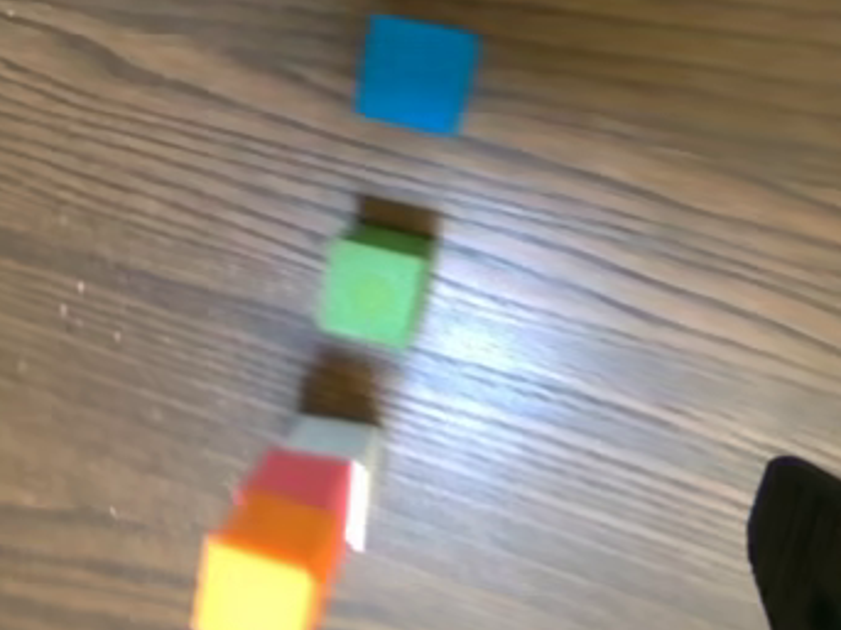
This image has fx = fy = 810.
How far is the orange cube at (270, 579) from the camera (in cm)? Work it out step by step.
Physical size ~ 3.0 cm
Endpoints: (203, 558), (324, 597)
Size in the image = sqrt((324 - 203)**2 + (597 - 558)**2) = 127 px
Distance = focal length * physical size / size in the image = 810 * 3.0 / 127 = 19.1 cm
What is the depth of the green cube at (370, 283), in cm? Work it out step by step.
Physical size ~ 2.7 cm
Endpoints: (327, 275), (425, 295)
Size in the image = sqrt((425 - 327)**2 + (295 - 275)**2) = 100 px
Distance = focal length * physical size / size in the image = 810 * 2.7 / 100 = 21.9 cm
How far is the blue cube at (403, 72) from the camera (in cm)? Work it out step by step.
Physical size ~ 2.8 cm
Endpoints: (364, 64), (469, 86)
Size in the image = sqrt((469 - 364)**2 + (86 - 64)**2) = 107 px
Distance = focal length * physical size / size in the image = 810 * 2.8 / 107 = 21.2 cm
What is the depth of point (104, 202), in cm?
25.9
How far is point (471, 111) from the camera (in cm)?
23.2
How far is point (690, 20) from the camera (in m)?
0.216
